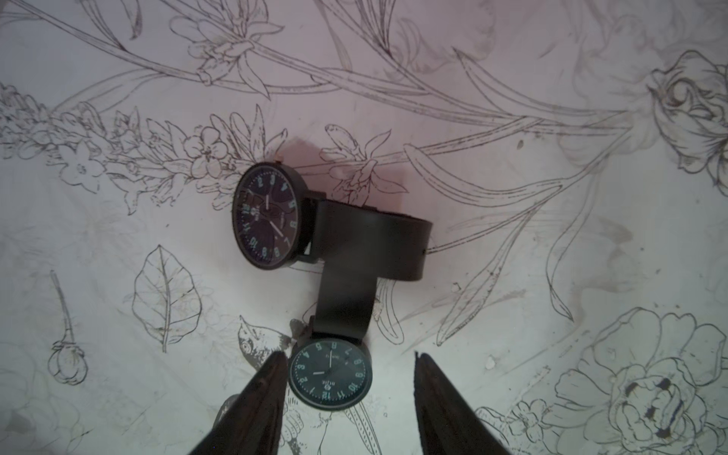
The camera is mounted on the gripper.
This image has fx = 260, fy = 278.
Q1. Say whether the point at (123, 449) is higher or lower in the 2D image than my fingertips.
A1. lower

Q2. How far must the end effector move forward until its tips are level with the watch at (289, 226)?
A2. 23 mm

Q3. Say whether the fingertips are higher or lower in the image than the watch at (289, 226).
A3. lower

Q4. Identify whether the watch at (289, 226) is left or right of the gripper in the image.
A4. left

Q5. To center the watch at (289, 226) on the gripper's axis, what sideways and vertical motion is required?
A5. left 24 mm and up 43 mm

